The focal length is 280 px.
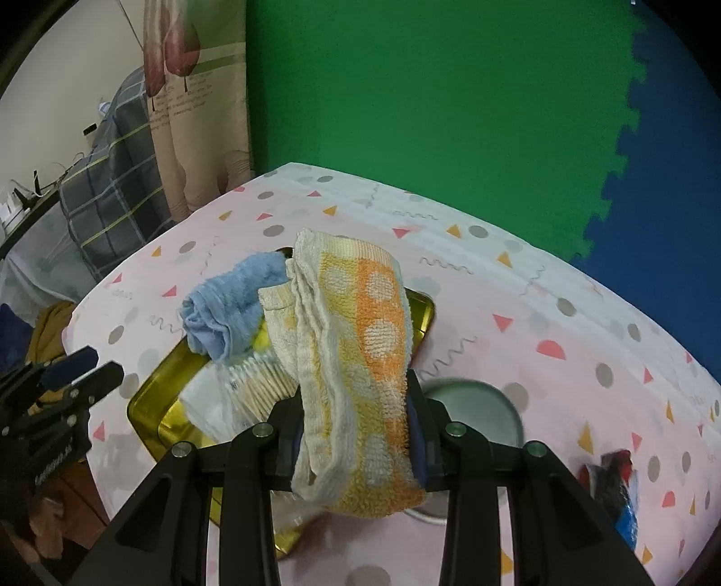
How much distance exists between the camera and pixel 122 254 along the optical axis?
59.3 cm

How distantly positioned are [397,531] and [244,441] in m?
0.16

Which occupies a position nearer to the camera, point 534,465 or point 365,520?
point 534,465

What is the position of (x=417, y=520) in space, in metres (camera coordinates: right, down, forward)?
(0.043, 0.158, 0.154)

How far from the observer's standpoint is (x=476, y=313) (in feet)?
0.92

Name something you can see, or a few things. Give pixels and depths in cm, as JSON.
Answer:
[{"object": "gold tin tray", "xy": [153, 401], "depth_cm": 18.5}]

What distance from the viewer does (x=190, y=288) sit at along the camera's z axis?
31.1 cm

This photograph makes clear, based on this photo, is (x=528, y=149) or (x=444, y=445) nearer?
(x=444, y=445)

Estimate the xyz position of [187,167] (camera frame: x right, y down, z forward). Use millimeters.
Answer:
(-364, -291, 453)

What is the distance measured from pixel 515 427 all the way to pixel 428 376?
93 mm

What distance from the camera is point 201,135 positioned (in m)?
0.43

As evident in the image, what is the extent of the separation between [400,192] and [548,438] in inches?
17.01

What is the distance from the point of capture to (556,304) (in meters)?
0.28

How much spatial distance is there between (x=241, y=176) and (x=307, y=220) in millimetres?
379

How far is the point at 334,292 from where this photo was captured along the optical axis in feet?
0.38

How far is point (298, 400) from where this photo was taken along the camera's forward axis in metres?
0.09

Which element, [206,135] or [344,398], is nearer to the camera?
[344,398]

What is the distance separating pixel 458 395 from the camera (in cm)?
18.1
